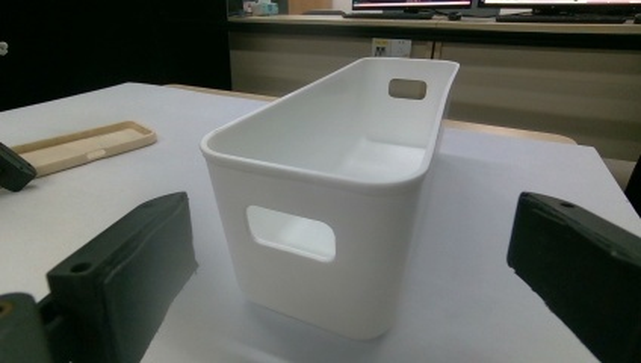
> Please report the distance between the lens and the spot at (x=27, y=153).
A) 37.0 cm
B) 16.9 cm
A
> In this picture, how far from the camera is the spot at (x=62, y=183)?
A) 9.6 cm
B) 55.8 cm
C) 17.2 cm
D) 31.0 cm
D
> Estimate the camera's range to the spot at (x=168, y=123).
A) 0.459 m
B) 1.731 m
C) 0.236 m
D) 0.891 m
A
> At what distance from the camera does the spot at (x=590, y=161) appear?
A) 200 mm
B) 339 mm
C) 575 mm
B
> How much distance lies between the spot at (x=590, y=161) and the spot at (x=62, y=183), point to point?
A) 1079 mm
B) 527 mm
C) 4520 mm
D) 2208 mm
B
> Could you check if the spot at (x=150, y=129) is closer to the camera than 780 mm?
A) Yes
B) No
A
